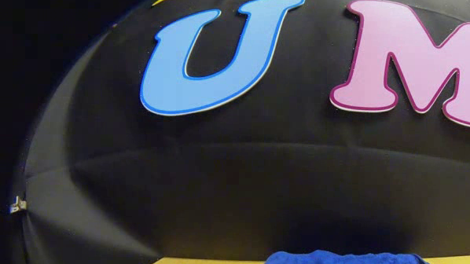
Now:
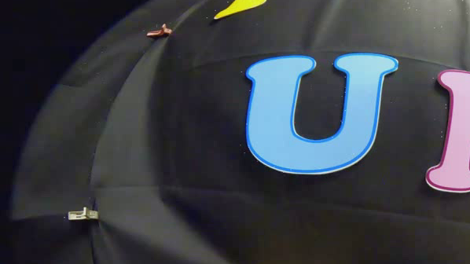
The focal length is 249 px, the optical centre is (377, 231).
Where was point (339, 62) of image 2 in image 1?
[244, 7]
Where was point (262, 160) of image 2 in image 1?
[151, 109]
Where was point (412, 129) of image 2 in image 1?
[313, 52]
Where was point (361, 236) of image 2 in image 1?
[259, 181]
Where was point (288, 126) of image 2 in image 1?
[180, 71]
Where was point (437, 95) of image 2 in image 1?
[346, 21]
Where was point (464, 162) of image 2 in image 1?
[378, 79]
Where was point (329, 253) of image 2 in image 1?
[228, 207]
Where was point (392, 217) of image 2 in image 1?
[293, 151]
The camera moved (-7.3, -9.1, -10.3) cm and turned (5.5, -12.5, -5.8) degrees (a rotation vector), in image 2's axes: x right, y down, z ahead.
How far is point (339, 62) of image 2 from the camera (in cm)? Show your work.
Same point in image 1: (244, 7)
Lens distortion: too large to triangulate
Estimated depth ≈ 41.0 cm
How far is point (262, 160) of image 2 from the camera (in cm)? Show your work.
Same point in image 1: (151, 109)
Lens distortion: too large to triangulate
Estimated depth ≈ 45.6 cm
